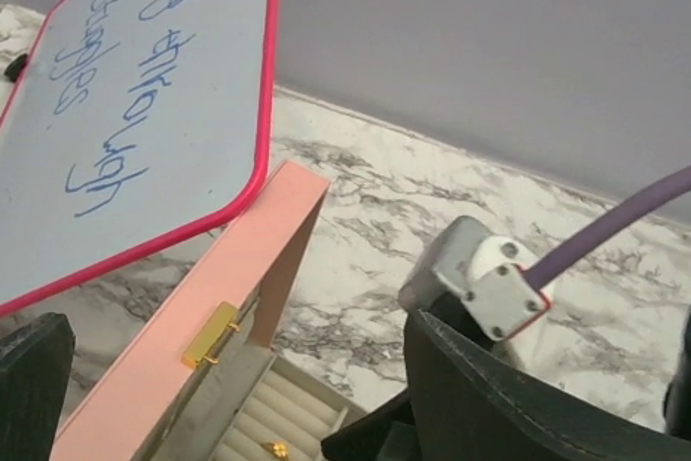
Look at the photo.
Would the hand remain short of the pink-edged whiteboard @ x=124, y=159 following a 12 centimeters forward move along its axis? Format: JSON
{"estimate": true}

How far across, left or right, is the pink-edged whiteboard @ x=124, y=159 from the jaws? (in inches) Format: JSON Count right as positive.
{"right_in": -3.1}

